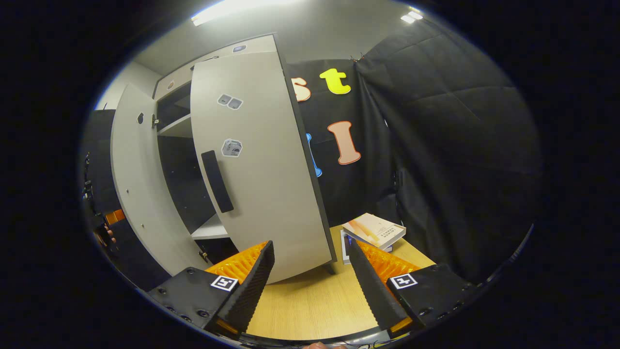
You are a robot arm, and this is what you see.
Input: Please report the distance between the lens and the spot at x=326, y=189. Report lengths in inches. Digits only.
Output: 37.1
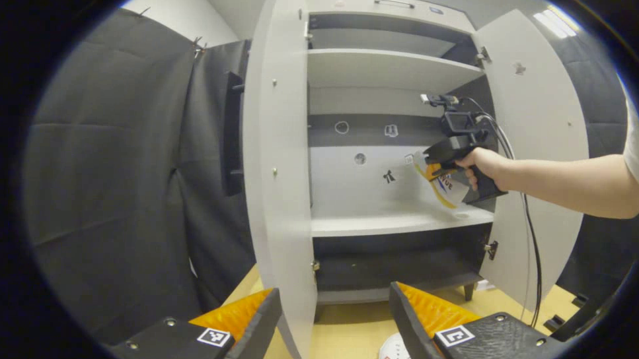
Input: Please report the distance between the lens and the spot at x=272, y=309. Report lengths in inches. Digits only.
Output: 4.6
